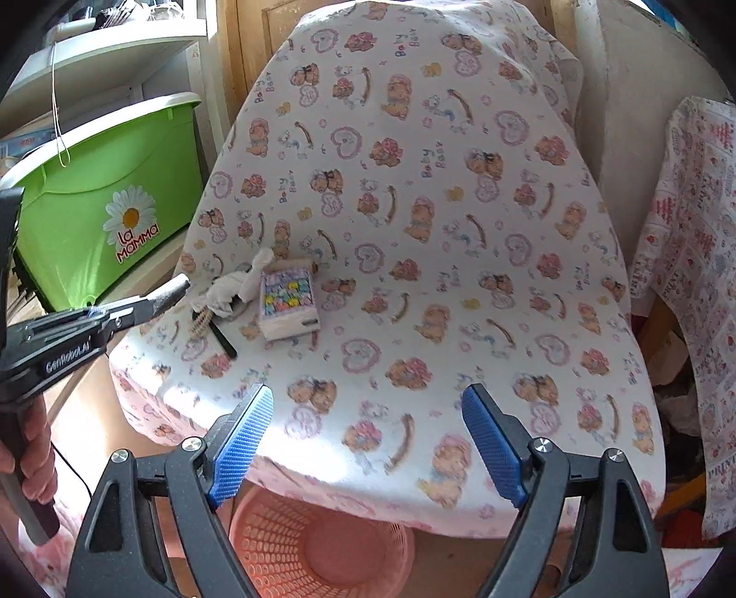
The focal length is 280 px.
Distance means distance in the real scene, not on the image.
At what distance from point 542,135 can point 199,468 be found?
0.330m

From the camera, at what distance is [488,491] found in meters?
0.130

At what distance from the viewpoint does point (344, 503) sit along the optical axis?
0.511 ft

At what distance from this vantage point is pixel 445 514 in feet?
0.424

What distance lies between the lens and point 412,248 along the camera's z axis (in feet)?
0.982

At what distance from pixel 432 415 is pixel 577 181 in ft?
0.852

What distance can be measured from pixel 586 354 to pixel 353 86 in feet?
1.115

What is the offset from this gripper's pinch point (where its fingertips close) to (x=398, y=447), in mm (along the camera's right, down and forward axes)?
(18, 50, 33)

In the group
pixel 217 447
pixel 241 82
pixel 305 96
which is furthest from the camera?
pixel 241 82

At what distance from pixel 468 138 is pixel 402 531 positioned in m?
0.461

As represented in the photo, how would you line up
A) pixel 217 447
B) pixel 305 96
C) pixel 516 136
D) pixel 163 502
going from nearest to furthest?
1. pixel 217 447
2. pixel 516 136
3. pixel 305 96
4. pixel 163 502

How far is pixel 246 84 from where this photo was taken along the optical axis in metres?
0.500

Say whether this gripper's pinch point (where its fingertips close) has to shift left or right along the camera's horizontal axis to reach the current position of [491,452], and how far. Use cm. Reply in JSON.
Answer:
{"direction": "right", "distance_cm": 4.1}

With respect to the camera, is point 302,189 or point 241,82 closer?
point 302,189

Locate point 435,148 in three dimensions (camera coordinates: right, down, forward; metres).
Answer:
(0.067, -0.160, 0.242)

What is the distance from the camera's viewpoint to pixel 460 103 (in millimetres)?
205

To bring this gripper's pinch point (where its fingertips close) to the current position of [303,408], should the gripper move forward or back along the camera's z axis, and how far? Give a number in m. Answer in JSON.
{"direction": "forward", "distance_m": 0.061}

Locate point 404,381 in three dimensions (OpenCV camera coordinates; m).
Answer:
(0.027, 0.052, 0.201)

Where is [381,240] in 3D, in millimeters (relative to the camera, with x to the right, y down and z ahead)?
(15, -77, 305)

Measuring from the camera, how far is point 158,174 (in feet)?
1.184

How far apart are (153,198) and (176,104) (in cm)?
18.2

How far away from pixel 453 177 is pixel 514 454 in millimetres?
260

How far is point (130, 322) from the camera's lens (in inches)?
5.88

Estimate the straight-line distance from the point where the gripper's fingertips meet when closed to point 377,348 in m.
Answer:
0.100

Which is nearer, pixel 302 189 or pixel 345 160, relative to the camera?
pixel 345 160

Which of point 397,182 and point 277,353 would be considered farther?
point 397,182

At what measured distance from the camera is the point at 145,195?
0.349 meters
